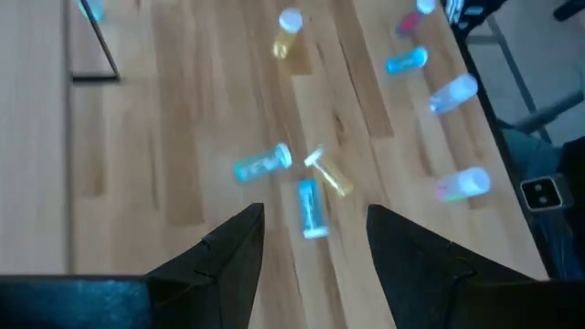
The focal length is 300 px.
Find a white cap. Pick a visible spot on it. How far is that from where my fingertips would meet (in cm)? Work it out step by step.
Where the fingertips would meet: at (321, 218), depth ≈ 11.0 cm
White cap: at (291, 17), depth ≈ 34.6 cm
Forward = object depth − fingertip depth = 34.6 − 11.0 = 23.6 cm
Right of the fingertips ≈ -1.4 cm
Down from the fingertips ≈ -19.4 cm
Straight-line distance = √(forward² + right² + down²) = √(23.6² + (-1.4)² + (-19.4)²) = 30.6 cm
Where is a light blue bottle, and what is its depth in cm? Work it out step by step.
Location: (250, 168)
Edges: (236, 175), (290, 152)
Span in the image = √((290 − 236)² + (175 − 152)²) = 59 px
Real span ≈ 6.6 cm
Distance from the camera = focal length × real span ÷ span in the image = 300 × 6.6 ÷ 59 = 33.6 cm
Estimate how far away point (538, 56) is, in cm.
200.7
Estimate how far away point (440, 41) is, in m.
0.50
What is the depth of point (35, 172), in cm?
28.6
